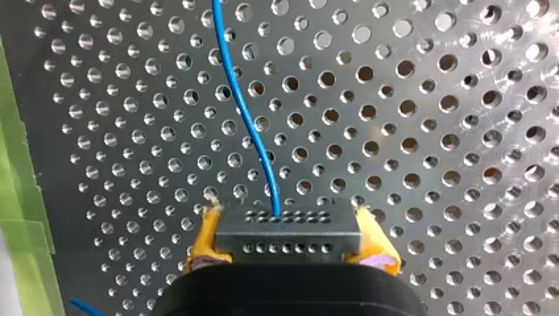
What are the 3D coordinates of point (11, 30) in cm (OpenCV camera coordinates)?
(-16.8, -8.6, 24.6)

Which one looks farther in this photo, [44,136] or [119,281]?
[119,281]

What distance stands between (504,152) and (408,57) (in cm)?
7.0

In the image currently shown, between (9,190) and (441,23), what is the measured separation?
0.30 metres

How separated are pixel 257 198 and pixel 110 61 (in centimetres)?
12.0

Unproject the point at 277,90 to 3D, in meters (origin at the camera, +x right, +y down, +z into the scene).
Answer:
(-0.002, -0.044, 0.221)

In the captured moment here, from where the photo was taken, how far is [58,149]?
10.36 inches

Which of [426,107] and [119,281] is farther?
[119,281]

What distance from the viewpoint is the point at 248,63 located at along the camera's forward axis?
8.67 inches

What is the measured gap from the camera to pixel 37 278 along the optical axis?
0.30m

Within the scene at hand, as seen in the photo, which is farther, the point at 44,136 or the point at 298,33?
the point at 44,136

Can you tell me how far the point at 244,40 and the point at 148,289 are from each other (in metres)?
0.18

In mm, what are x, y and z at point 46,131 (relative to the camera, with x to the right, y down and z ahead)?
(-154, -25, 261)

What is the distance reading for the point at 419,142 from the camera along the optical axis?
21.3 centimetres

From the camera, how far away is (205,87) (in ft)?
0.75

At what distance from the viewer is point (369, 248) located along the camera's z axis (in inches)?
4.47

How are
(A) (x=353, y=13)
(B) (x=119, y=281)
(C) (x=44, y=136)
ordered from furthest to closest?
(B) (x=119, y=281)
(C) (x=44, y=136)
(A) (x=353, y=13)

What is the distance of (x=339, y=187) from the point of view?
0.23 metres

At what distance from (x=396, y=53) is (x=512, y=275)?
0.457ft

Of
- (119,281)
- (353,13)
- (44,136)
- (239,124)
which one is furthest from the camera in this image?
(119,281)

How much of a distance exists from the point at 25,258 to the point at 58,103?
127mm

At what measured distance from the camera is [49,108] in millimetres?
256

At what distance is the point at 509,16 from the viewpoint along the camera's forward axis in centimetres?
18.8
